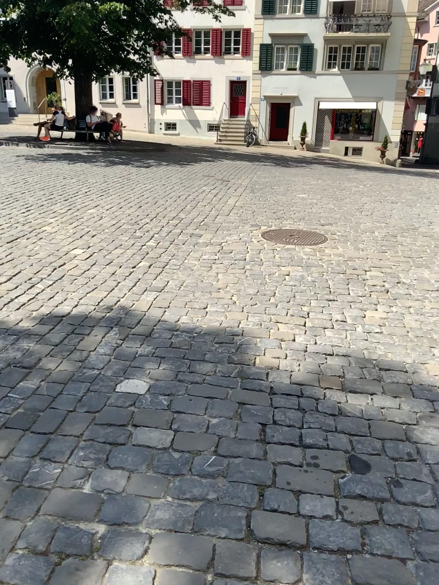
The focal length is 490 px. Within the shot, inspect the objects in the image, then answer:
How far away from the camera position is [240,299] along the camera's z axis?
3832 millimetres

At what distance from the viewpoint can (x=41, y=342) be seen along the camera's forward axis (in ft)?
10.0

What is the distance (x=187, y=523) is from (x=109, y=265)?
3075mm

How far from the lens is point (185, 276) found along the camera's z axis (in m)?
4.28

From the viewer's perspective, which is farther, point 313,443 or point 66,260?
point 66,260

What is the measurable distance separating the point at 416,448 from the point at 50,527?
5.21 ft

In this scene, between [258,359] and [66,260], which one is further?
[66,260]

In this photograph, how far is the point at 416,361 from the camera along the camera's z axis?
3.03 m

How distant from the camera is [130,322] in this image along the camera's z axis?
3379mm

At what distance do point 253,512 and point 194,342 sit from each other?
1.40m

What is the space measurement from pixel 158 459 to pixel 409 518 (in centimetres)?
103

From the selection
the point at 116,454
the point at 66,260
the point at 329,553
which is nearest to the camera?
the point at 329,553

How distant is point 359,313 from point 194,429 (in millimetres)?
1863

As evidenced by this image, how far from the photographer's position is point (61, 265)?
447cm

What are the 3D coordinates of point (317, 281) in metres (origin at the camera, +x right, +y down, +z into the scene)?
(0.85, -0.08, 4.27)

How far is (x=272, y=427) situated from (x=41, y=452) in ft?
3.45

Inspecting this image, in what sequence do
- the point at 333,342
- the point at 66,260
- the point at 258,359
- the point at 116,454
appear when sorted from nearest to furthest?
the point at 116,454, the point at 258,359, the point at 333,342, the point at 66,260

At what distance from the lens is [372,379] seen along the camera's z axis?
279 cm

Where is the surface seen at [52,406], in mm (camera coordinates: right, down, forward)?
(-833, 576, 2426)

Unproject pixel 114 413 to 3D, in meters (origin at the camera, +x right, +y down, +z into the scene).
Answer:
(-0.52, 0.60, 2.39)

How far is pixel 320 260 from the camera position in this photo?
4.77 m

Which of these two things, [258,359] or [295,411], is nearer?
[295,411]

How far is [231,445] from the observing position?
2.20 meters
